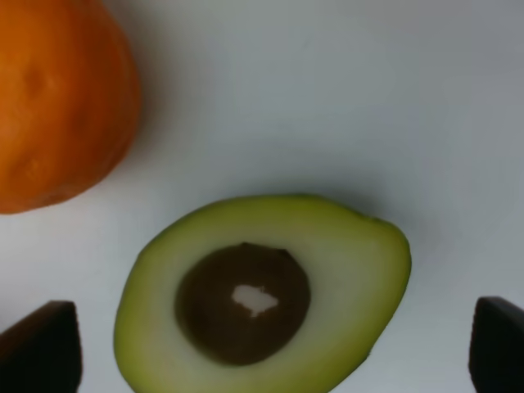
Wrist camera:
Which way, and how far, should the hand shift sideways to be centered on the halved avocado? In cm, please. 0.4 cm to the left.
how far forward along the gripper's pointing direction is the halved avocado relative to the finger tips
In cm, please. 2.0 cm.
